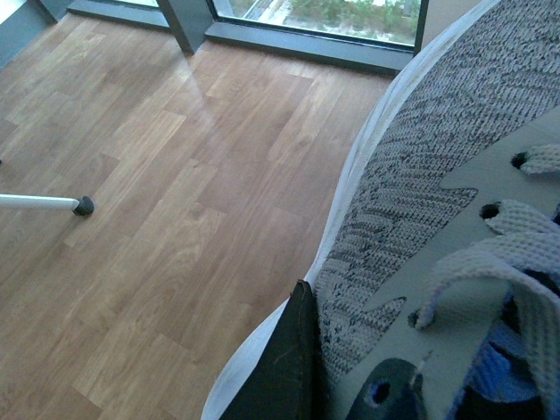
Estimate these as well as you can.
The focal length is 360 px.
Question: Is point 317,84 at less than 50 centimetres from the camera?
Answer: no

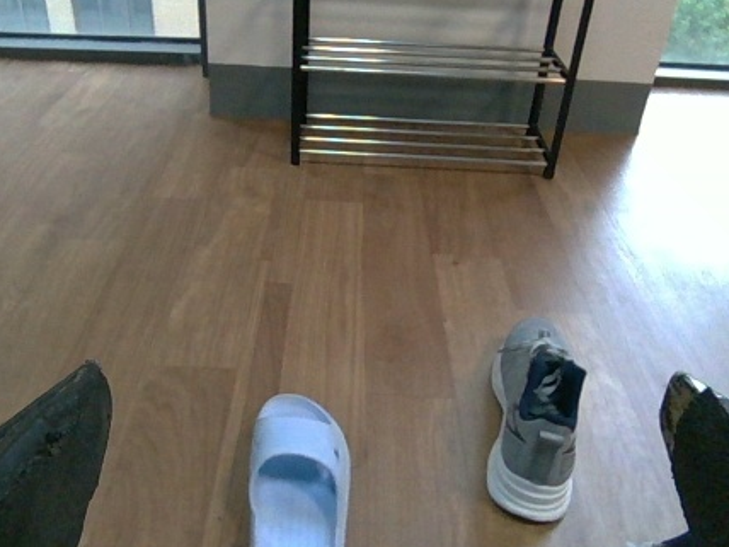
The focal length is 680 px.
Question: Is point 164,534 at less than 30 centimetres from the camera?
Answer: no

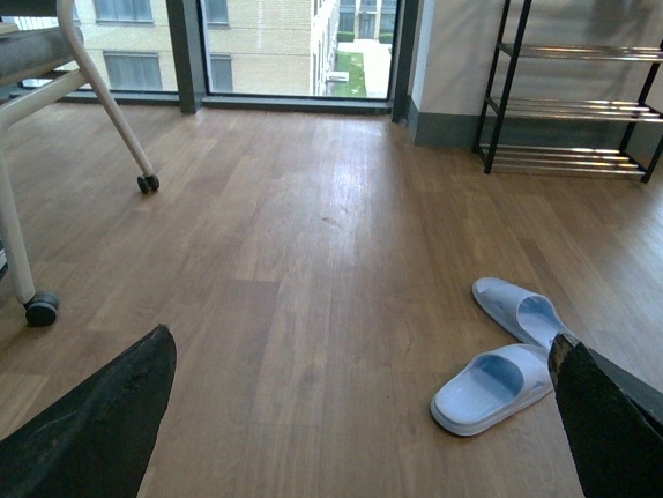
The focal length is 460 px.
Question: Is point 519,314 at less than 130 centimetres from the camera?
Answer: yes

